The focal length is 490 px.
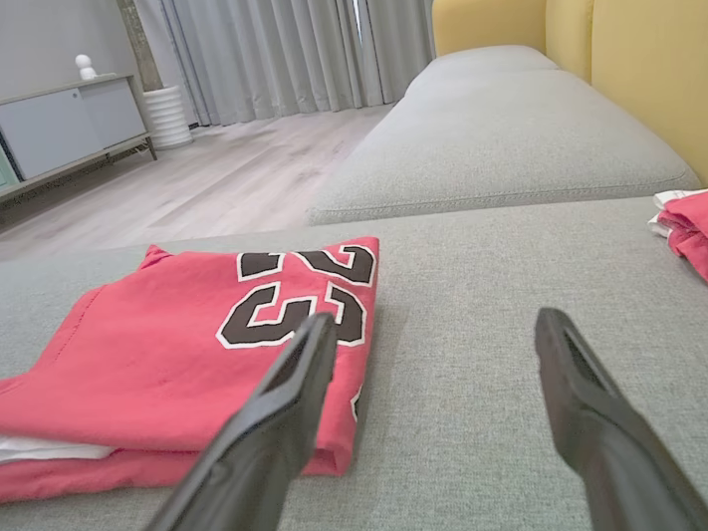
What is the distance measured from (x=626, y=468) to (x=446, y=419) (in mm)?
167

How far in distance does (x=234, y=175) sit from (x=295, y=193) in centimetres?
59.3

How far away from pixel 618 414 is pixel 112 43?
3894mm

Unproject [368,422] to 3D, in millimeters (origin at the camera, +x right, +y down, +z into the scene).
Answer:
(7, 75, 233)

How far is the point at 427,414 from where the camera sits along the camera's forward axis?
0.749ft

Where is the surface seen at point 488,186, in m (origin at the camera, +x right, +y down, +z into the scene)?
(0.173, -0.102, 0.622)

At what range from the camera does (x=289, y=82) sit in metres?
3.831

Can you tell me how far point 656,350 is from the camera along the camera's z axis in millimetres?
230

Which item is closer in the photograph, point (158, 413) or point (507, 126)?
point (158, 413)

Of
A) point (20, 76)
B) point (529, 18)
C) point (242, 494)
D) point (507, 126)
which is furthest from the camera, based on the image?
point (20, 76)

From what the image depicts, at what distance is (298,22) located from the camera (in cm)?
360.9

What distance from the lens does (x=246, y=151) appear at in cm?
290.9

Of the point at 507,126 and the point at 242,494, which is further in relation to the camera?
the point at 507,126

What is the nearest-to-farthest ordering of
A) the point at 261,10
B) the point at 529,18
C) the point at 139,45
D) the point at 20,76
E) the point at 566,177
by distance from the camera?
the point at 566,177
the point at 529,18
the point at 20,76
the point at 139,45
the point at 261,10

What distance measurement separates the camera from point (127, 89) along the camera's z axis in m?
2.986

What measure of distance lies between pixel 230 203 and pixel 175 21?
2.512 m

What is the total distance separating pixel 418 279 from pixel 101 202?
2.411 m

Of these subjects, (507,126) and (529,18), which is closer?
(507,126)

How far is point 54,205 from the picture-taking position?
2540mm

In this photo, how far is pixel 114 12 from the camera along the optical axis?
338.8 cm

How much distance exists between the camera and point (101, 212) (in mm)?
2256

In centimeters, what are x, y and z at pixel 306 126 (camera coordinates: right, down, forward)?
(-30.7, -92.8, 340.2)

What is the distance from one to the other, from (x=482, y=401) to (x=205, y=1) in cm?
414.2
